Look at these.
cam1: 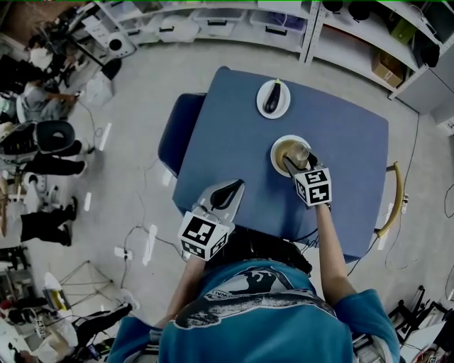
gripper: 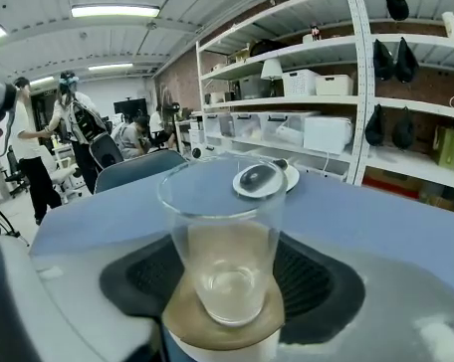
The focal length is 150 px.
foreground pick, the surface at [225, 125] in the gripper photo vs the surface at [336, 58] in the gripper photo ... the surface at [336, 58] in the gripper photo
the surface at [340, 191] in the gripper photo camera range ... 0.26 m
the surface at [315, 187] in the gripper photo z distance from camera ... 0.29 m
